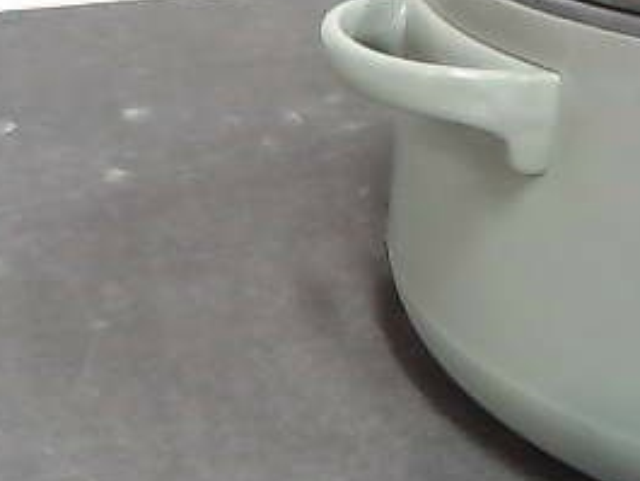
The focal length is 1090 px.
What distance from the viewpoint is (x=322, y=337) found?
381 mm

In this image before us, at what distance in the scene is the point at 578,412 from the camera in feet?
0.92

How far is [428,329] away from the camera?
32.8 cm

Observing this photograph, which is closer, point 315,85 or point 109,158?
point 109,158

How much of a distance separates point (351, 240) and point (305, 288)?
42mm

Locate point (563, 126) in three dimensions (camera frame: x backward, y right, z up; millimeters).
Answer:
(-256, 55, 25)

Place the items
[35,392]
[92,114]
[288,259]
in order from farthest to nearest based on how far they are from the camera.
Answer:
1. [92,114]
2. [288,259]
3. [35,392]

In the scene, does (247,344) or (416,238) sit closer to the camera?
(416,238)

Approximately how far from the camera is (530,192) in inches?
10.60

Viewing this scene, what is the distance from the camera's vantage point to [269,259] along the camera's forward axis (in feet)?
1.41

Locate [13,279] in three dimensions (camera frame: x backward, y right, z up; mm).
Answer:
(-416, -118, -15)

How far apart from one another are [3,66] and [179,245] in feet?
0.84

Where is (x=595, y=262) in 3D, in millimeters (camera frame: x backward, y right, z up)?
(-262, 64, -5)

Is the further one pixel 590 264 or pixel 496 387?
pixel 496 387

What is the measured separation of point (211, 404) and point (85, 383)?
0.04 meters

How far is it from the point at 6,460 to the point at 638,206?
19.3cm

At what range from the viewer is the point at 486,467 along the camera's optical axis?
1.049 ft

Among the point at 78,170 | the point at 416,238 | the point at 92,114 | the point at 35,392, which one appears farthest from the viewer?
the point at 92,114

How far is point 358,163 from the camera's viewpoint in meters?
0.51

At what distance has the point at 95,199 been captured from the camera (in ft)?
1.57

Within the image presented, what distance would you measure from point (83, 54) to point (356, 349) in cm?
35.0

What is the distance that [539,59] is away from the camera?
0.845 feet

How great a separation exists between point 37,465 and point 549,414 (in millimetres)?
148
